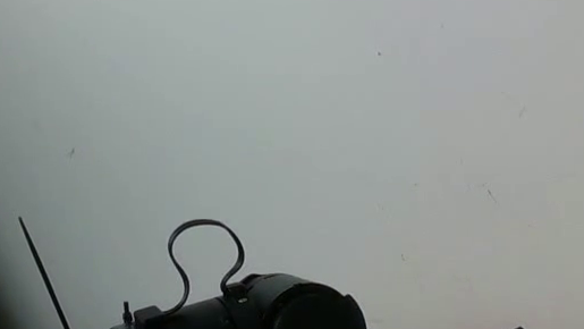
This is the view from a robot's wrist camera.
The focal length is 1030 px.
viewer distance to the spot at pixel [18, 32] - 104 cm
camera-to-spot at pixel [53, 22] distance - 100 cm
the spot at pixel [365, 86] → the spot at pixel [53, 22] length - 35 cm
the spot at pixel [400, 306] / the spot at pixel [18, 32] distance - 47 cm
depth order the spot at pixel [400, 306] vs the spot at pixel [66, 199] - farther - the spot at pixel [66, 199]
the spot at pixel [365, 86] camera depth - 82 cm
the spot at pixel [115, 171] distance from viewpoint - 107 cm
